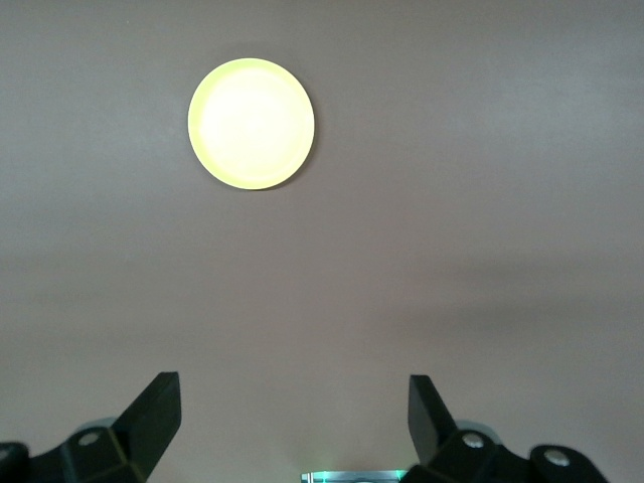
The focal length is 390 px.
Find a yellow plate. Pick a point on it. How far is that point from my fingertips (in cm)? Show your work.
Where the fingertips would meet: pixel (298, 384), depth ≈ 16.4 cm
Yellow plate: pixel (252, 125), depth ≈ 57.9 cm
Forward = object depth - fingertip depth = 57.9 - 16.4 = 41.5 cm
Right of the fingertips ≈ -9.7 cm
Down from the fingertips ≈ -23.5 cm
Straight-line distance = √(forward² + right² + down²) = √(41.5² + (-9.7)² + (-23.5)²) = 48.7 cm
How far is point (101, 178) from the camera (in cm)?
60.3
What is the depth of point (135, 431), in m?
0.114
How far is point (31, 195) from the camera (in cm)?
61.1
